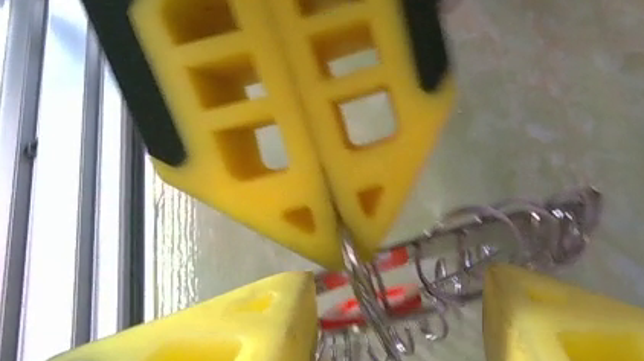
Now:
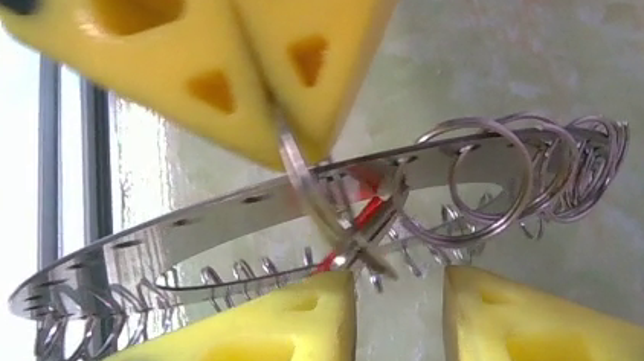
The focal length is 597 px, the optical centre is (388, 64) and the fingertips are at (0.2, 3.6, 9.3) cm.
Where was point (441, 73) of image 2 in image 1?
[462, 113]
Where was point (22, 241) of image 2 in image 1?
[63, 262]
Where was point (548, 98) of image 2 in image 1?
[563, 143]
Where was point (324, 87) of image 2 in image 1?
[378, 218]
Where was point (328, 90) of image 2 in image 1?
[381, 219]
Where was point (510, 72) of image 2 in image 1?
[528, 115]
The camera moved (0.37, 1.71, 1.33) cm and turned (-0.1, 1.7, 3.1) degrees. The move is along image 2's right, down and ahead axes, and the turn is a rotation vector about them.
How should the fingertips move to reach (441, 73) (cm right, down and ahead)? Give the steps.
Same point in image 1: (462, 113)
Lens distortion: small
With the camera's turn undone = (462, 113) rotated by (0.1, -1.7, -3.1) degrees = (447, 108)
Disparity in y = 108 − 73 = 35 px
Pixels from centre = 108 − 64 = 44 px
Depth = (focal length × move down − pixels from centre × move ahead) ÷ disparity = (597 × 1.71 − 44 × 1.33) ÷ 35 = (1020.87 − 58.52) ÷ 35 = 962.35 ÷ 35 = 27.5 cm
Right of the camera = (x − centre x) × depth ÷ focal length = (441 − 388) × 27.5 ÷ 597 = 2.4 cm
Down from the camera = (y − centre y) × depth ÷ focal length = (73 − 64) × 27.5 ÷ 597 = 0.4 cm
From the fingertips = (right, down, depth) − fingertips = (2.4, 0.4, 27.5) − (0.2, 3.6, 9.3) = (2.2, -3.2, 18.2) cm
Between the fingers? no
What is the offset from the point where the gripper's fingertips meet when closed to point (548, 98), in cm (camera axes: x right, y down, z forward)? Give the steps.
Same point in image 1: (563, 143)
Lens distortion: small
With the camera's turn undone = (563, 143) rotated by (0.1, -1.7, -3.1) degrees = (548, 132)
Disparity in y = 132 − 98 = 34 px
Pixels from centre = 132 − 64 = 68 px
Depth = (focal length × move down − pixels from centre × move ahead) ÷ disparity = (597 × 1.71 − 68 × 1.33) ÷ 34 = (1020.87 − 90.44) ÷ 34 = 930.43 ÷ 34 = 27.4 cm
Right of the camera = (x − centre x) × depth ÷ focal length = (548 − 388) × 27.4 ÷ 597 = 7.3 cm
Down from the camera = (y − centre y) × depth ÷ focal length = (98 − 64) × 27.4 ÷ 597 = 1.6 cm
From the fingertips = (right, down, depth) − fingertips = (7.3, 1.6, 27.4) − (0.2, 3.6, 9.3) = (7.1, -2.0, 18.1) cm
Between the fingers? no
